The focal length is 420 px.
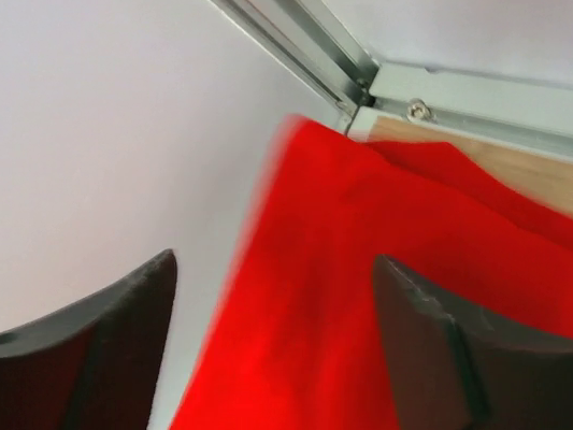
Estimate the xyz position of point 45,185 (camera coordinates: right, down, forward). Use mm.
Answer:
(-110, -13, 191)

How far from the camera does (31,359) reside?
0.063 m

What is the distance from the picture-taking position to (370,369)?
0.618ft

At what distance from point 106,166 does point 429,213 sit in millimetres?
156

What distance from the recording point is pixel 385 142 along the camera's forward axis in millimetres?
228

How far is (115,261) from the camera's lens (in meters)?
0.226

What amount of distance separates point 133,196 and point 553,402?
20.4cm

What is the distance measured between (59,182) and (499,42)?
203 mm

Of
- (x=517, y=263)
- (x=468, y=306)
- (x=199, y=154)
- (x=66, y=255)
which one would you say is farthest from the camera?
(x=199, y=154)

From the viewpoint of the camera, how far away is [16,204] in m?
0.186

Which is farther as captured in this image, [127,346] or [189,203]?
[189,203]

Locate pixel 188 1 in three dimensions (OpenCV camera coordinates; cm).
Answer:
(-4.7, -10.3, 20.3)

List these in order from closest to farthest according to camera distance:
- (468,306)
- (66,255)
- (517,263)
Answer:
(468,306) → (517,263) → (66,255)

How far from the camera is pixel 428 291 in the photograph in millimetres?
107

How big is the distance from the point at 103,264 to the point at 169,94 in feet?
0.314

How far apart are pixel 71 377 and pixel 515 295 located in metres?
0.153

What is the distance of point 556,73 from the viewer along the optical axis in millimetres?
173

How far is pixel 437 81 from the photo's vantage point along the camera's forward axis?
0.218 m

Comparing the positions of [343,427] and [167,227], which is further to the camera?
[167,227]

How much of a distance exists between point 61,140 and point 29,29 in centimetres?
4.6

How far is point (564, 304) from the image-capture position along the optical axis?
0.151m

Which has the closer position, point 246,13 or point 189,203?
point 246,13

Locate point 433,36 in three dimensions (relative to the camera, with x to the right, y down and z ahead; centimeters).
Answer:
(6.9, -8.4, 19.6)
